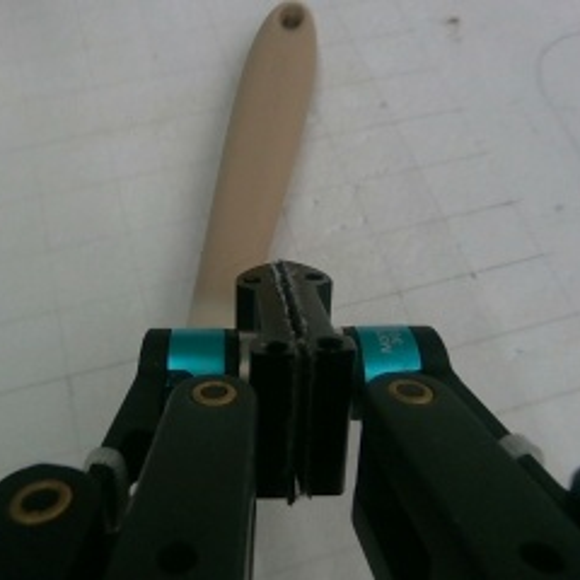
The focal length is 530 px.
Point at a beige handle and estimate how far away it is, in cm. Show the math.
Position in the image: (276, 83)
Edges: (223, 159), (289, 174)
Span in the image = √((289 - 223)² + (174 - 159)²) = 68 px
Physical span ≈ 2.1 cm
Depth = focal length · physical span / span in the image = 530 · 2.1 / 68 = 16.4 cm
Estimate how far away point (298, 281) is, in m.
0.090
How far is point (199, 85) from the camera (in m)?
0.180
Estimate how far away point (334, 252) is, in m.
0.154
